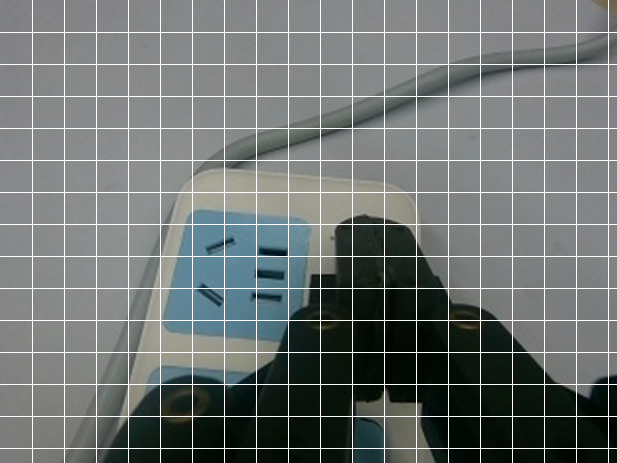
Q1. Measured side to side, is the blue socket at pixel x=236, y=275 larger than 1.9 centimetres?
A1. yes

